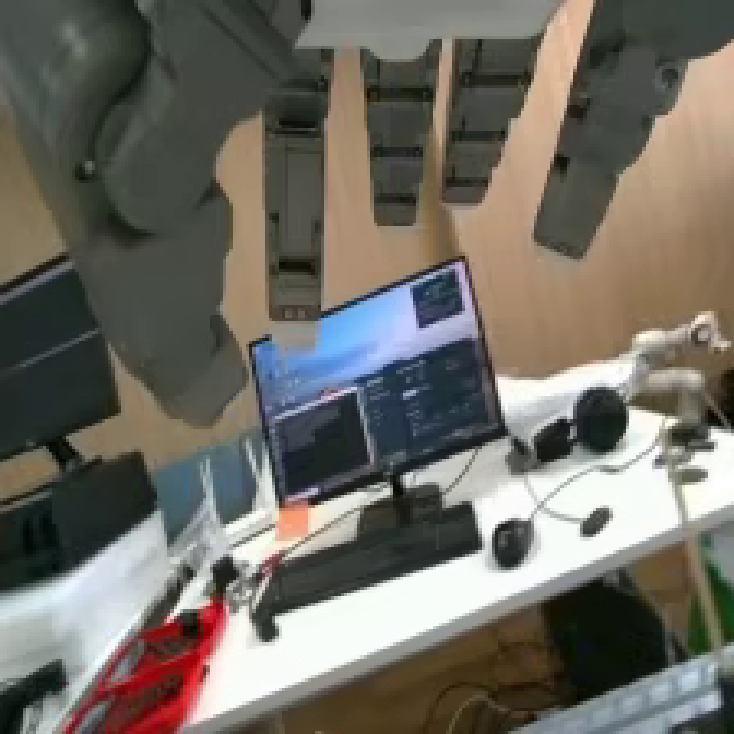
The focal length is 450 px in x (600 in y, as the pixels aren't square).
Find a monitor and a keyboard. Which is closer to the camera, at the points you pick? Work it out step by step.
Monitor: pixel (398, 378), depth: about 101.9 cm
Keyboard: pixel (378, 555), depth: about 86.0 cm
Depths: 86.0 < 101.9
Answer: keyboard
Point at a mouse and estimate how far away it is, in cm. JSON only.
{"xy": [512, 539], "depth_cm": 72.1}
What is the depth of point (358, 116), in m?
2.712
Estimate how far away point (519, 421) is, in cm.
106.7
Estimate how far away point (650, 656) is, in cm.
86.4
